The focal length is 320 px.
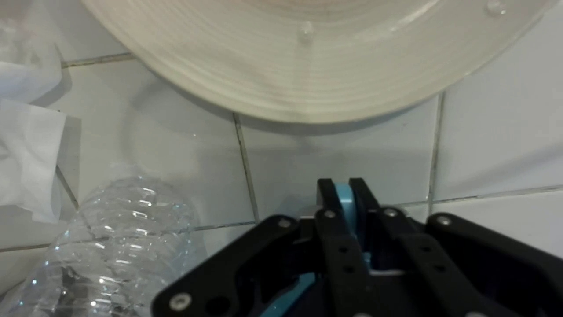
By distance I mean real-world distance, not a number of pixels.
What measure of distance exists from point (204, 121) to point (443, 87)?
12.0cm

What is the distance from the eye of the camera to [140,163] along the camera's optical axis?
19.1 cm

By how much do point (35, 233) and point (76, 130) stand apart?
90 mm

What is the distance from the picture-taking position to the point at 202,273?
0.09 metres

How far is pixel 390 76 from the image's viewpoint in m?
0.14

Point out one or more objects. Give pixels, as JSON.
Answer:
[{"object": "blue handle", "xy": [346, 202]}]

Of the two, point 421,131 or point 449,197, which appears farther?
point 449,197

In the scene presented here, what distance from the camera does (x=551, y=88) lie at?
0.560 ft

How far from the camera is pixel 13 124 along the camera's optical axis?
0.516 ft

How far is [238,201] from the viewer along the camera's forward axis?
204 millimetres

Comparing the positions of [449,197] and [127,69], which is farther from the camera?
[449,197]

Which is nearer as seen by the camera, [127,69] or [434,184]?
[127,69]

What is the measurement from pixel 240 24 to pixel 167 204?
0.360 ft

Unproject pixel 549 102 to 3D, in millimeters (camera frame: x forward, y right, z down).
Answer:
(174, 143, -32)

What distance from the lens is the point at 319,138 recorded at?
0.602ft

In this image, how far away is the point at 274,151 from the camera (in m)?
0.19

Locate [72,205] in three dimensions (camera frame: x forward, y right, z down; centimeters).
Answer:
(20.4, -13.3, 2.8)

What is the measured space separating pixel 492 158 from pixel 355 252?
141mm
